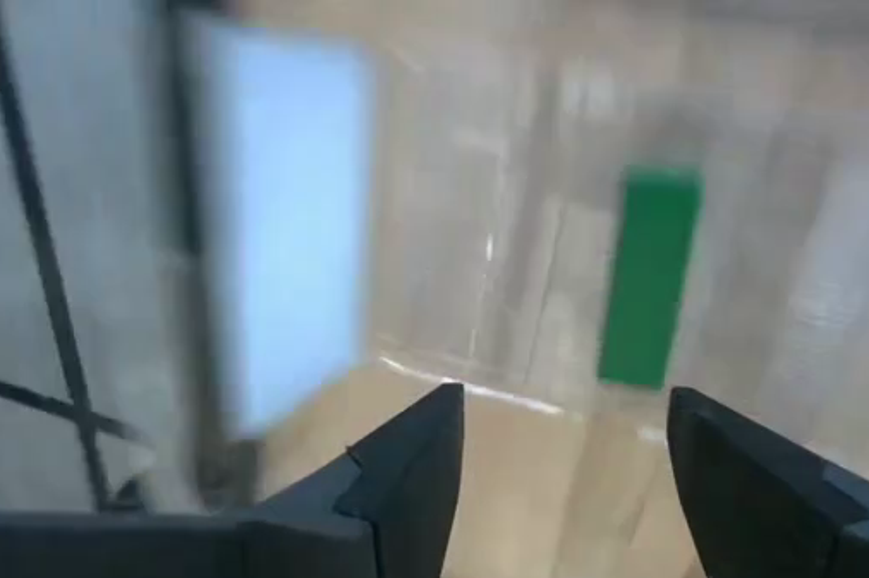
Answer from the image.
In this image, is the green block narrower than 10mm?
Nope
Give me a length estimate for the green block.
About 84mm
From this vantage point, how far off is the green block?
About 191mm
